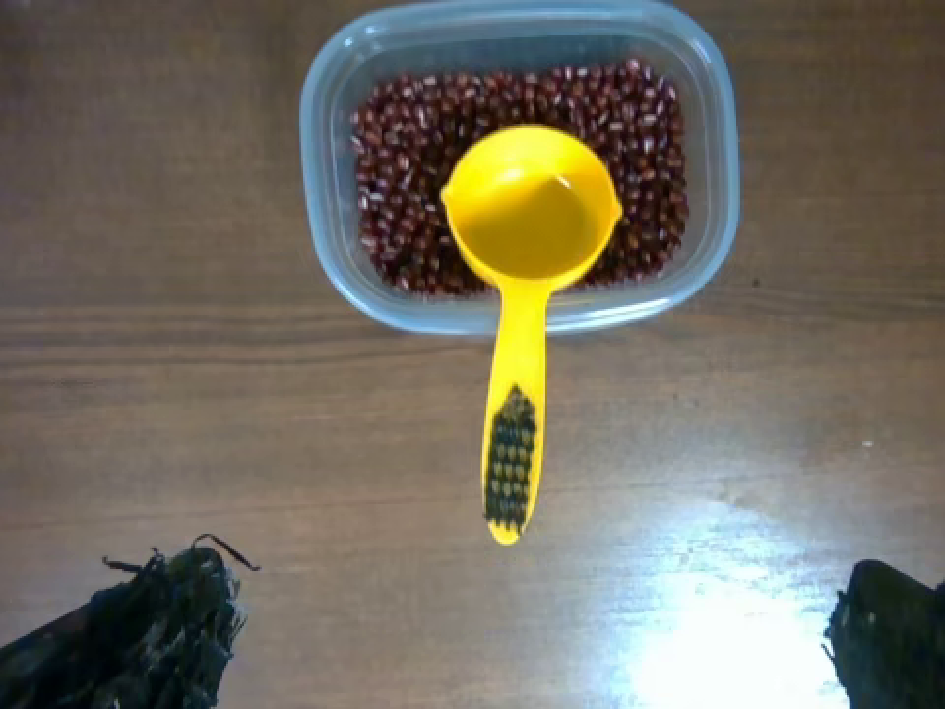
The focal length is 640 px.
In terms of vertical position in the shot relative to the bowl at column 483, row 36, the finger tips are further down.
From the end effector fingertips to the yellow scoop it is 18.0 cm.
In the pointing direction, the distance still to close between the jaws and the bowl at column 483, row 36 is 19.2 cm.
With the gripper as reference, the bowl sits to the left.
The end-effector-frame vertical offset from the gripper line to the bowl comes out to 8.0 cm up.
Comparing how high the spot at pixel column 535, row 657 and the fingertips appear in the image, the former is lower.
